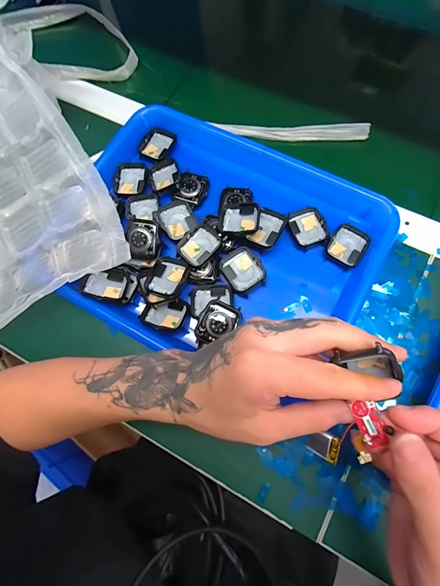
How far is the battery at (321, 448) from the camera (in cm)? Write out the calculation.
Endpoints: (307, 437), (339, 453)
Physical size ≈ 2.3 cm
Size in pixels = sqrt((339 - 307)^2 + (453 - 437)^2) = 36 px
Focal length ≈ 290 px
Distance from the camera = focal length * physical size / size in pixels = 290 * 2.3 / 36 = 18.5 cm
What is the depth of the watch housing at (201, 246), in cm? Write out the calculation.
Endpoints: (185, 260), (214, 230)
Physical size ≈ 4.5 cm
Size in pixels = sqrt((214 - 185)^2 + (260 - 230)^2) = 42 px
Distance from the camera = focal length * physical size / size in pixels = 290 * 4.5 / 42 = 31.1 cm
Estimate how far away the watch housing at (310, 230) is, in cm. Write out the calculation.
Endpoints: (301, 210), (315, 244)
Physical size ≈ 4.1 cm
Size in pixels = sqrt((315 - 301)^2 + (244 - 210)^2) = 37 px
Distance from the camera = focal length * physical size / size in pixels = 290 * 4.1 / 37 = 32.1 cm
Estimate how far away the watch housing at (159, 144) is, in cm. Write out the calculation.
Endpoints: (164, 130), (148, 158)
Physical size ≈ 4.1 cm
Size in pixels = sqrt((164 - 148)^2 + (158 - 130)^2) = 32 px
Distance from the camera = focal length * physical size / size in pixels = 290 * 4.1 / 32 = 37.2 cm
